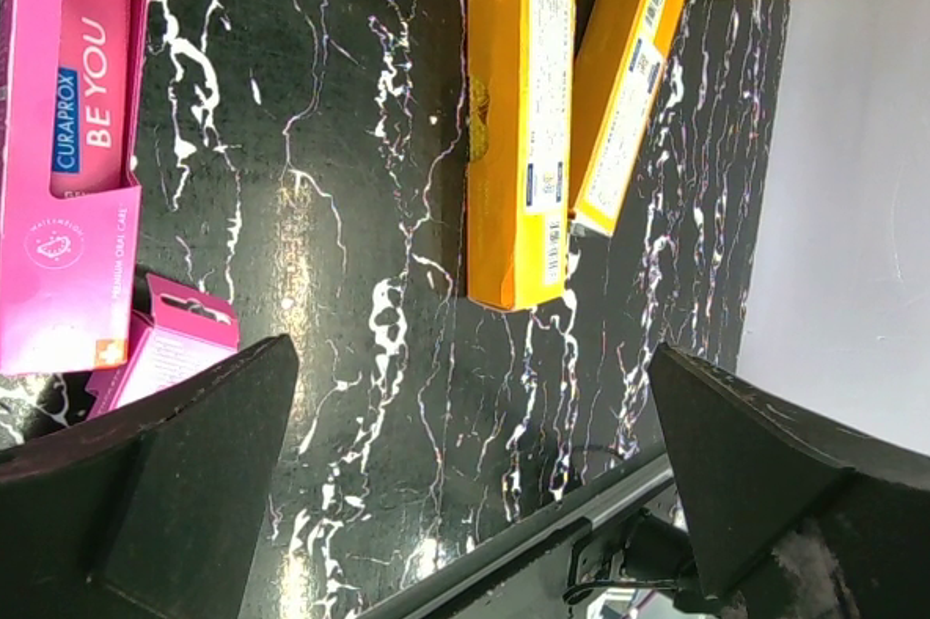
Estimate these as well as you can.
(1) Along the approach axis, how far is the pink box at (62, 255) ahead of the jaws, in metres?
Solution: 0.05
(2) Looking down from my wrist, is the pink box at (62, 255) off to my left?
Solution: yep
